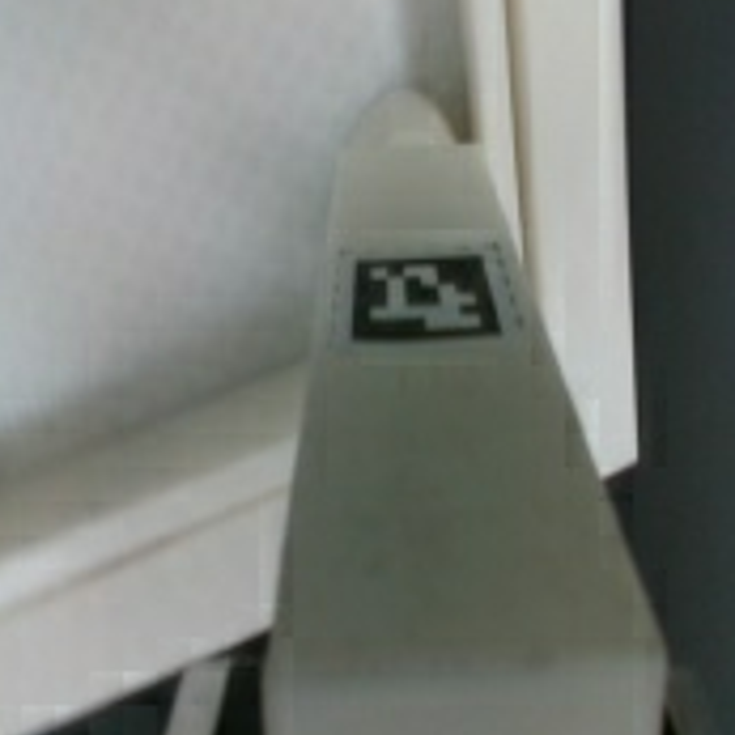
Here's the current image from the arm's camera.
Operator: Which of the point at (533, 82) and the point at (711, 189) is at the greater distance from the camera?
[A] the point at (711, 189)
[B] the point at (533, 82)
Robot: [A] the point at (711, 189)
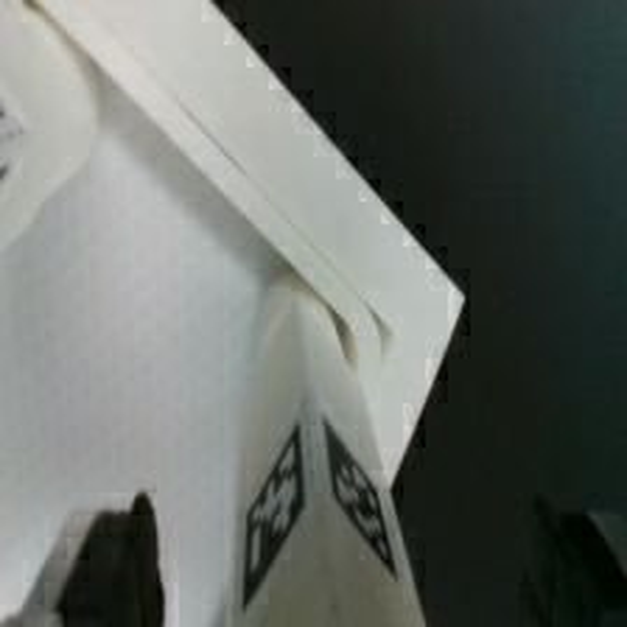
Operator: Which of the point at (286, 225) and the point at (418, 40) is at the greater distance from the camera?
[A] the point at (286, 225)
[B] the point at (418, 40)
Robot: [B] the point at (418, 40)
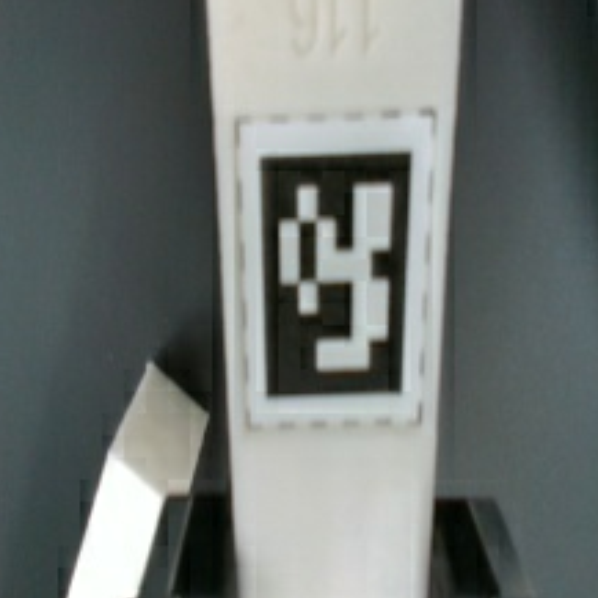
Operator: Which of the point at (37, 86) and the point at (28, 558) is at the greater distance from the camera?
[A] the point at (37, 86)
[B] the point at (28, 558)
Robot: [B] the point at (28, 558)
